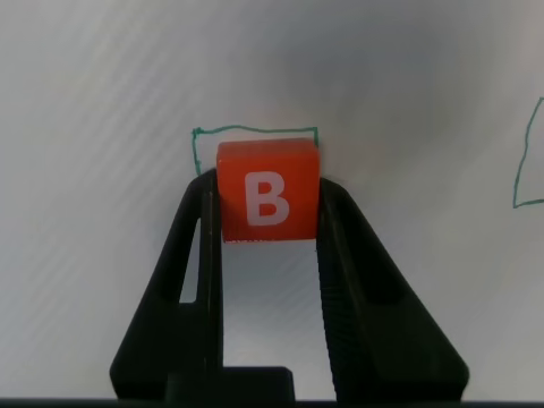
Verify: width of the block > 1.6 cm?
a: Yes
b: No
a
